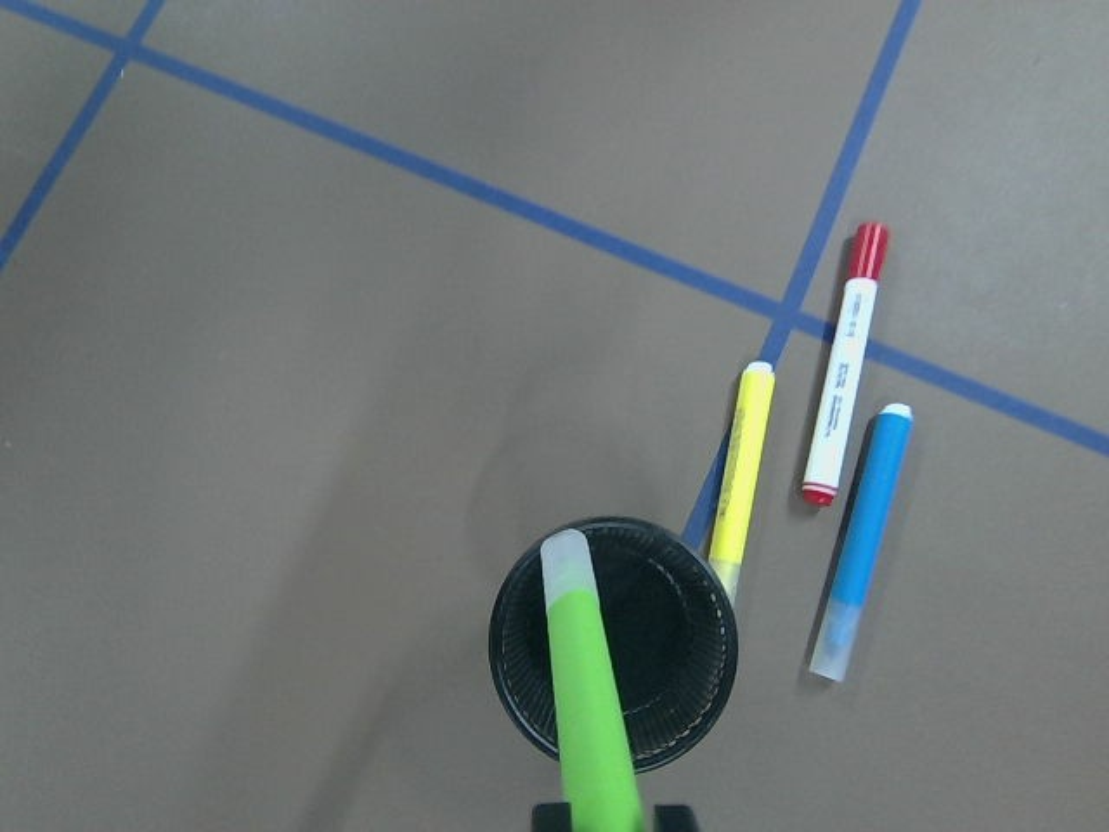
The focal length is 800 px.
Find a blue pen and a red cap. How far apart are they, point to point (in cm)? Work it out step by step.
Blue pen: at (894, 420), depth ≈ 38.5 cm
Red cap: at (872, 238), depth ≈ 40.3 cm
Gap across the image ≈ 9.1 cm
Depth gap = 40.3 - 38.5 = 1.8 cm
Distance = √(gap across the image² + depth gap²) = √(9.1² + 1.8²) = 9.3 cm
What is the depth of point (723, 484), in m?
0.39
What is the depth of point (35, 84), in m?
0.46
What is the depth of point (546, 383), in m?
0.41
